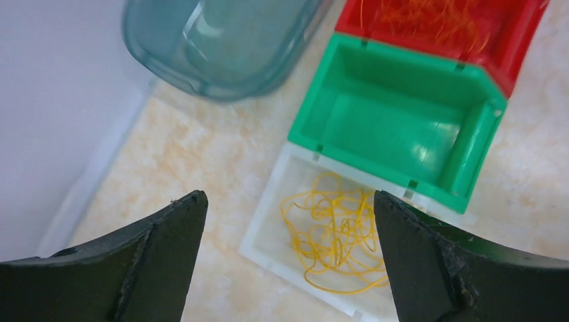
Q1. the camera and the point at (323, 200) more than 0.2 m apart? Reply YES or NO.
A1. YES

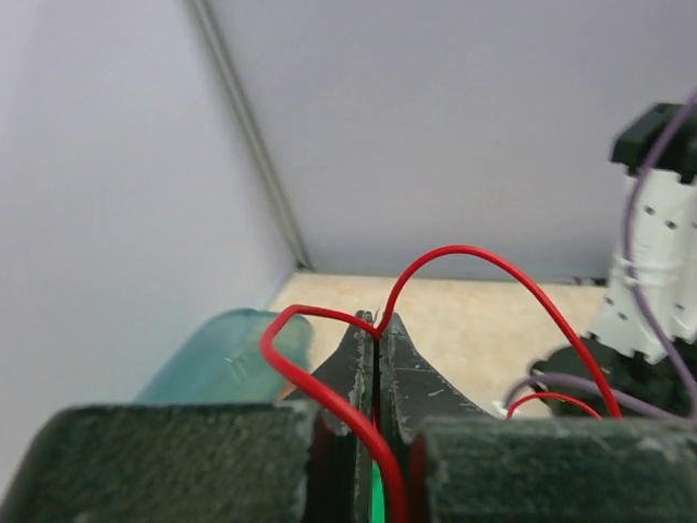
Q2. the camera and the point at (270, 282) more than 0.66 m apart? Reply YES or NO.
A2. YES

